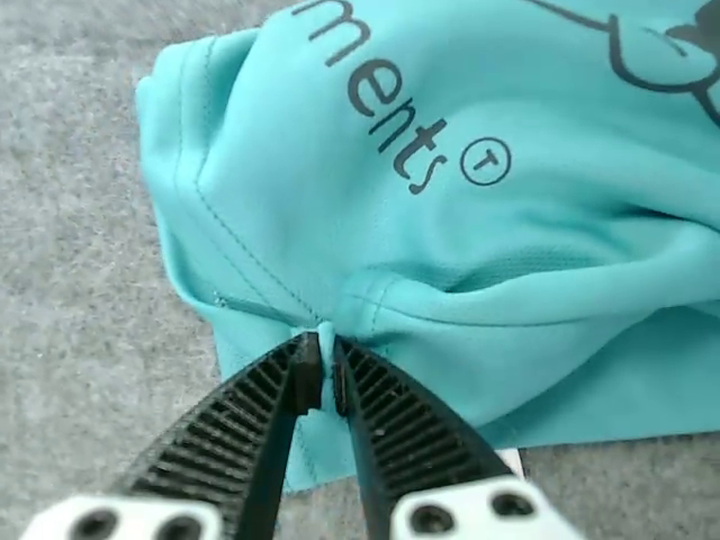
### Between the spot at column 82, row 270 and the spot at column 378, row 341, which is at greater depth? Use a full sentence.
Comparing the spot at column 82, row 270 with the spot at column 378, row 341, the object at greater depth is the spot at column 82, row 270.

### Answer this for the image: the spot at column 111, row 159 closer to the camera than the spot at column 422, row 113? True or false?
false

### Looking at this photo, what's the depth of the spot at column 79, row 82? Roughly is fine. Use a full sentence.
Along the camera's viewing axis, the spot at column 79, row 82 is 161 millimetres out.

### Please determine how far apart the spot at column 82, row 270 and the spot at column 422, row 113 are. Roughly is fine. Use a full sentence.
The spot at column 422, row 113 lies at a distance from the spot at column 82, row 270 of about 114 millimetres.

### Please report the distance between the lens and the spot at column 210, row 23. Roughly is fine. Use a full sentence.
The spot at column 210, row 23 has a depth from the camera of 155 millimetres.

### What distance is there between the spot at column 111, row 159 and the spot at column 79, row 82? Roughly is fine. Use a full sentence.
The real-world distance between the spot at column 111, row 159 and the spot at column 79, row 82 is approximately 27 millimetres.

